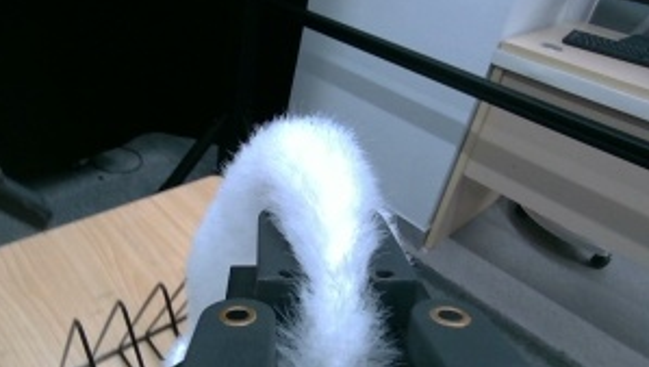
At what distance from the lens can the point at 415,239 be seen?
172.4cm

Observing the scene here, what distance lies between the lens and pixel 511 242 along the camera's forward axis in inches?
72.75

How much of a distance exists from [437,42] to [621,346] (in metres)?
1.06

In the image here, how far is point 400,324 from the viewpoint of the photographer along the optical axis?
0.279 feet

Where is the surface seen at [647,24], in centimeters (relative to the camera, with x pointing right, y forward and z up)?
(105.0, 168.0, 51.4)

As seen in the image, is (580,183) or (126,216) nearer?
(126,216)

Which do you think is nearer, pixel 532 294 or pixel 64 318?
pixel 64 318

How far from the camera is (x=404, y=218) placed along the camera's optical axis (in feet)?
5.67

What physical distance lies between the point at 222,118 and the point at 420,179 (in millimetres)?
722

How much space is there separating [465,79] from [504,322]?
787 millimetres

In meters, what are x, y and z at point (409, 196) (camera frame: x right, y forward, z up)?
(0.292, 1.691, -0.048)

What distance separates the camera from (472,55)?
1373 mm

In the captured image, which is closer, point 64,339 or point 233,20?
point 64,339

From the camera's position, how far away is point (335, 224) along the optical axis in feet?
0.31

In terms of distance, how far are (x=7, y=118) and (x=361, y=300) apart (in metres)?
1.63

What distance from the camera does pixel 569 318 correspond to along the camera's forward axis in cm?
154.8

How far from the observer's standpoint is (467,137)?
1501 millimetres

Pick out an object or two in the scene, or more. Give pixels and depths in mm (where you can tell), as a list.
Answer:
- rack [126,335]: 486 mm
- beanie [311,200]
